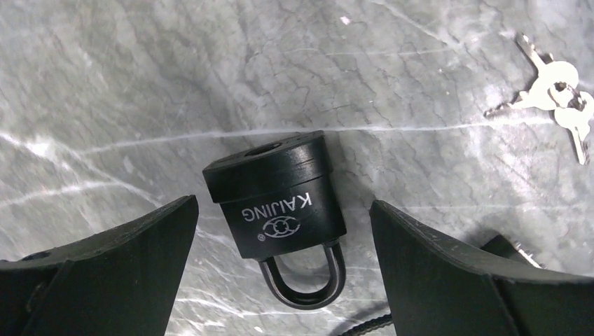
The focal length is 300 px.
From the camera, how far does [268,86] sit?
0.147 meters

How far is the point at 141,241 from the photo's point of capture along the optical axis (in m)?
0.096

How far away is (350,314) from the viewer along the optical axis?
16.9 centimetres

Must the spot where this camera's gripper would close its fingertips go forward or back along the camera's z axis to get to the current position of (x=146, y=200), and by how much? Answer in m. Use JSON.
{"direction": "forward", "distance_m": 0.022}

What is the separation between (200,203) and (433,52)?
13.8 centimetres

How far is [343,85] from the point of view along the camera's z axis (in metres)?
0.142

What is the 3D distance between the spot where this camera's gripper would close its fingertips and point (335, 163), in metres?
0.033

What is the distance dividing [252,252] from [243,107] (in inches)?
2.78

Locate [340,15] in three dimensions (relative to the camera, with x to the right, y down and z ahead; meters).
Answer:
(0.020, -0.070, 0.135)

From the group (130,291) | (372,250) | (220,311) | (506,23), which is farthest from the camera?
(220,311)

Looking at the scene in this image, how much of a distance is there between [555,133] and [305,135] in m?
0.112

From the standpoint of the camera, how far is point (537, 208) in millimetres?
142

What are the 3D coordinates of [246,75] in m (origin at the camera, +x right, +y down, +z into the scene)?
(-0.024, -0.046, 0.148)

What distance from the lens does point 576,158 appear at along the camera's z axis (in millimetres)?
135

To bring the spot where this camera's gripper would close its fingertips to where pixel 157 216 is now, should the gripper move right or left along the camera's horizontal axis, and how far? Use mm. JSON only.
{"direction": "left", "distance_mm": 46}

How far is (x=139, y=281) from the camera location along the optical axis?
0.313 feet

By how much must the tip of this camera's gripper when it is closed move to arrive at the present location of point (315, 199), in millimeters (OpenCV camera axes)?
(14, -5, -18)

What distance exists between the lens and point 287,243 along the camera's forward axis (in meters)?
0.136

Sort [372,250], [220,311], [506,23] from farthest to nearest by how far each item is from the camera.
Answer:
[220,311]
[372,250]
[506,23]

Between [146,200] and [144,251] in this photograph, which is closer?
[144,251]

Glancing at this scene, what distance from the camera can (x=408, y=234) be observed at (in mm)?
101

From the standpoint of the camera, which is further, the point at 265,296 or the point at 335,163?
the point at 265,296

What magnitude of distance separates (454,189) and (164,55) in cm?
15.8

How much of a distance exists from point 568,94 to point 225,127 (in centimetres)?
15.7

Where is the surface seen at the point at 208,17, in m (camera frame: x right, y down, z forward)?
(-0.042, -0.073, 0.144)

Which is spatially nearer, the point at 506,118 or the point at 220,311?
the point at 506,118
